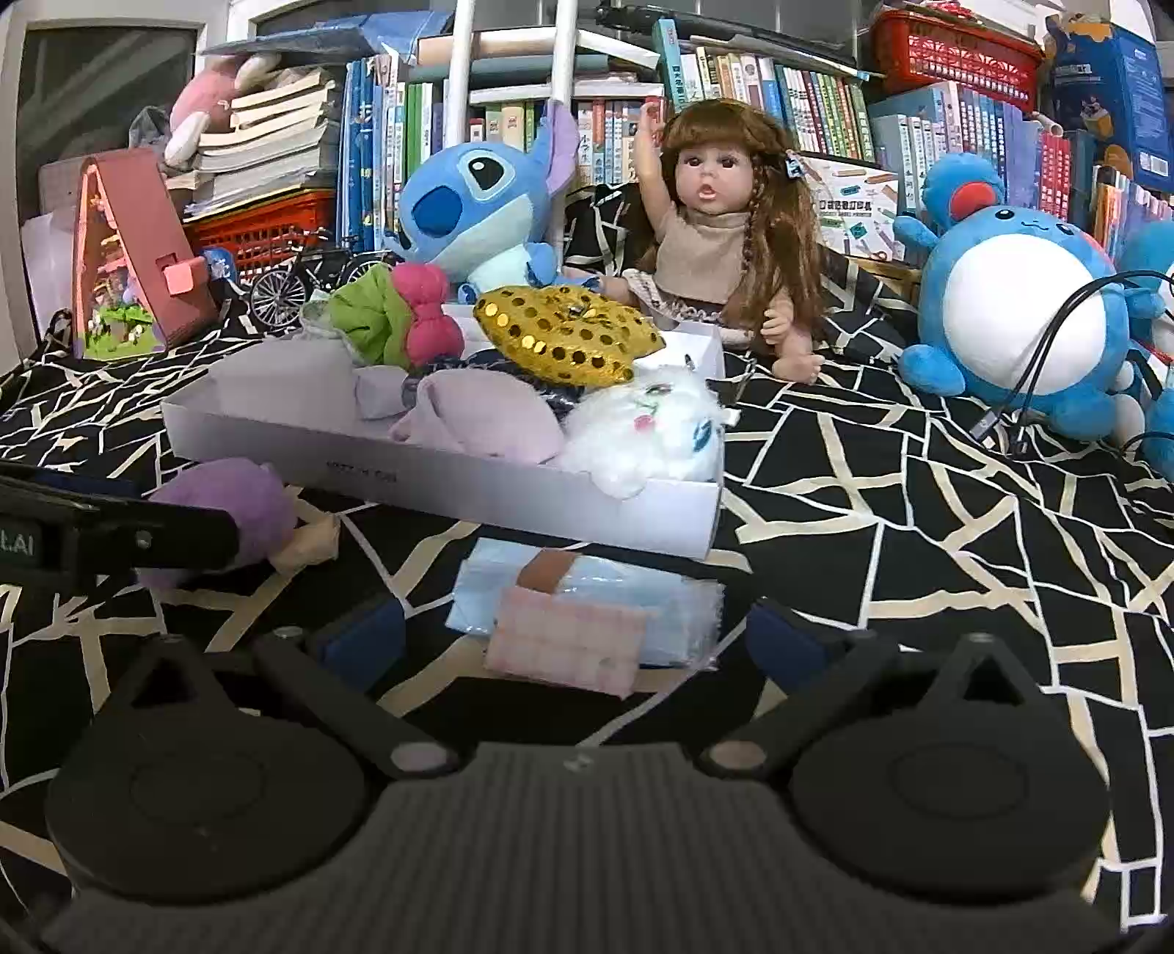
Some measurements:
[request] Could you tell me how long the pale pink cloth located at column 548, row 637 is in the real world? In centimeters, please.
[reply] 4.2 centimeters.
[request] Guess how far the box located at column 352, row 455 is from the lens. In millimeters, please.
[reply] 223 millimeters.
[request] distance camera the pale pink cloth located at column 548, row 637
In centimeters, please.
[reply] 15.3 centimeters.
